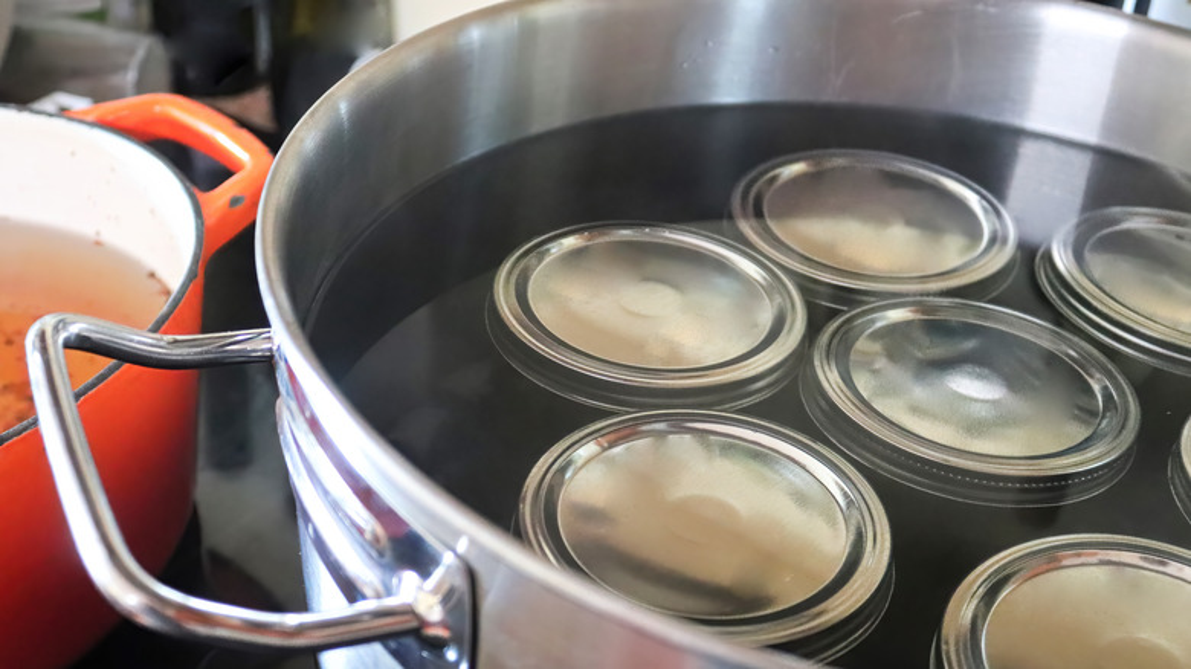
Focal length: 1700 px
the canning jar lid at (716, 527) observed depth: 33cm.
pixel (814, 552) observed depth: 32cm.
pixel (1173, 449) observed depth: 35cm.
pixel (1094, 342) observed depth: 38cm.
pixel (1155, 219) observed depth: 42cm.
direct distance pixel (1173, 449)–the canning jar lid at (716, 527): 10cm.
